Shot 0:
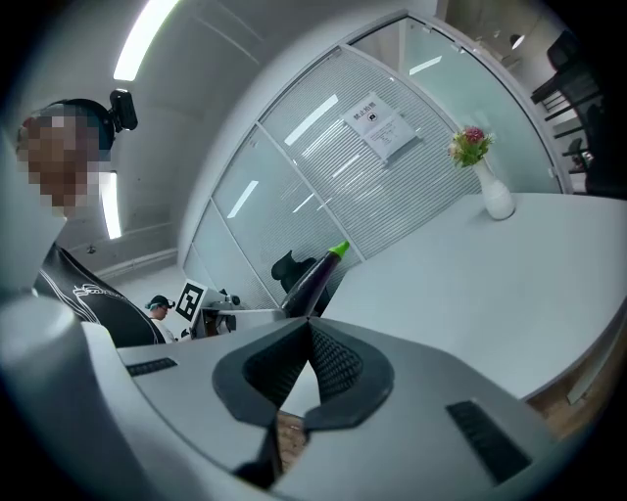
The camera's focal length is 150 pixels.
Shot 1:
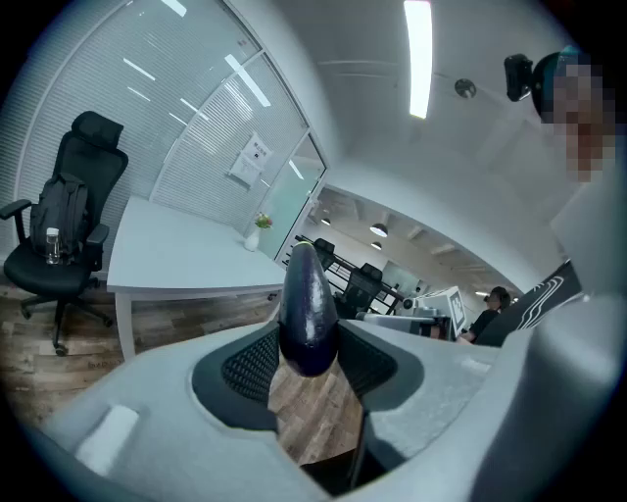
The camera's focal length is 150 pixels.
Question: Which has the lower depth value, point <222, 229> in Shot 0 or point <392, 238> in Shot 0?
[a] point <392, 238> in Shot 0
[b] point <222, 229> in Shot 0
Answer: a

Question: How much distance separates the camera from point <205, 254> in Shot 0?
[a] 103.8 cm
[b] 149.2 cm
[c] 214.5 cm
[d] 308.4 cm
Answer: c

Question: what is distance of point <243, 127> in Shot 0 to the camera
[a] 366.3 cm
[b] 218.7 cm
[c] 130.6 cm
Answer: c

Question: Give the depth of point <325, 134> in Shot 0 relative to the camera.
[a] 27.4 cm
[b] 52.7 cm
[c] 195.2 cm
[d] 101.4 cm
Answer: d

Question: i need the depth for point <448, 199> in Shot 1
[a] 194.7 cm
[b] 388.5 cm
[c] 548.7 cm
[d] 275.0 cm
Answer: a

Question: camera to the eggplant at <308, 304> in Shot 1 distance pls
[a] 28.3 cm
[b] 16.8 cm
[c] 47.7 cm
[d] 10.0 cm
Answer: d

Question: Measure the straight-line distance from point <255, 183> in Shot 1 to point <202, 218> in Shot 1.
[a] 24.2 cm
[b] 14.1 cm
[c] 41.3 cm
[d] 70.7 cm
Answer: d

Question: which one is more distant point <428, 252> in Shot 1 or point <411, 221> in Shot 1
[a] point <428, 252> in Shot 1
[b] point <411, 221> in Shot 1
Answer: a

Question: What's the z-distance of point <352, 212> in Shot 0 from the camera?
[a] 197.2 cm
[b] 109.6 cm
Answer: b

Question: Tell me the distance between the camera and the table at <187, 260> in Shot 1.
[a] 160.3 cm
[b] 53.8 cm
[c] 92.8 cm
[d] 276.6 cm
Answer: b

